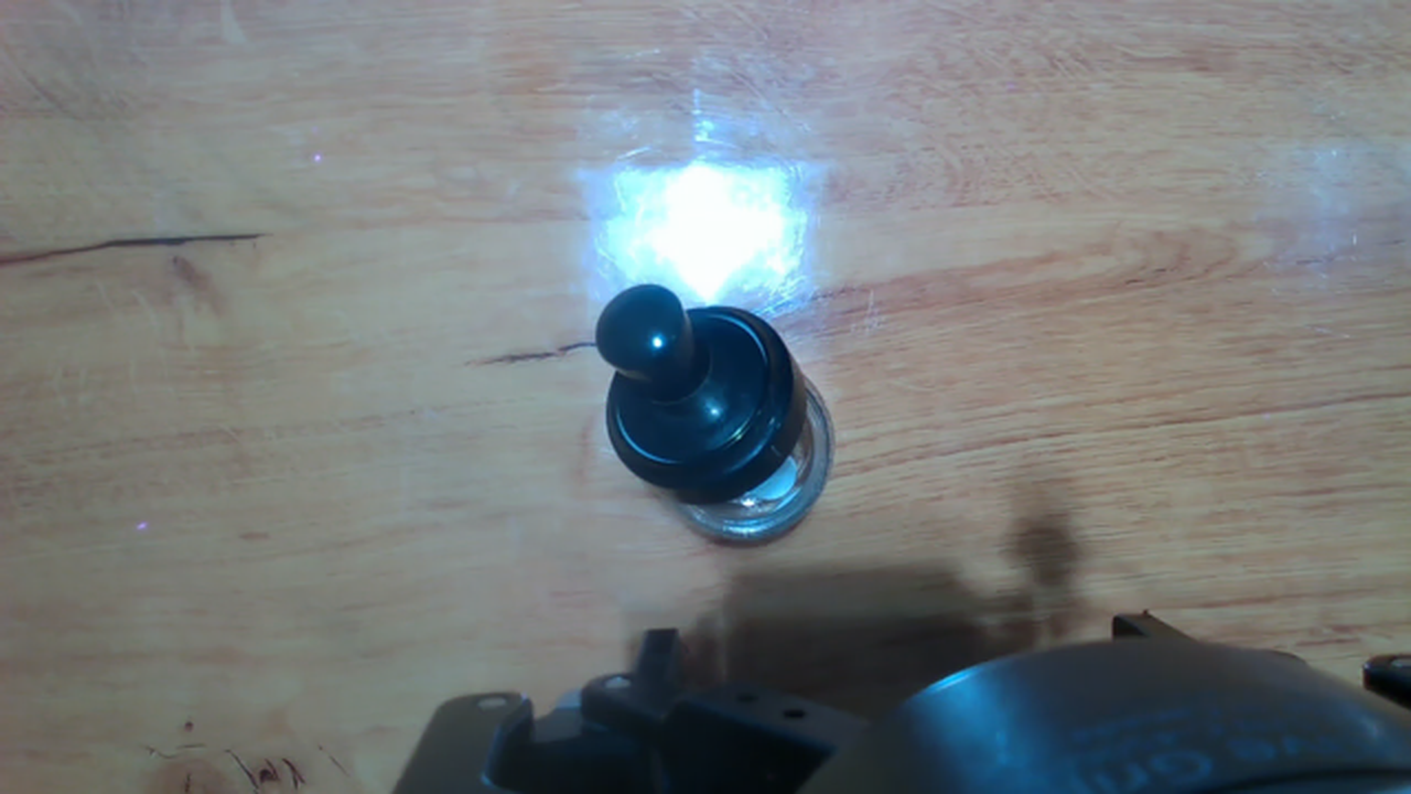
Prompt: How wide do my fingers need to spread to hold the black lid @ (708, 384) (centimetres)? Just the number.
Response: 6.1

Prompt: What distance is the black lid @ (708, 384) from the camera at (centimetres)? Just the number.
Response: 29.9

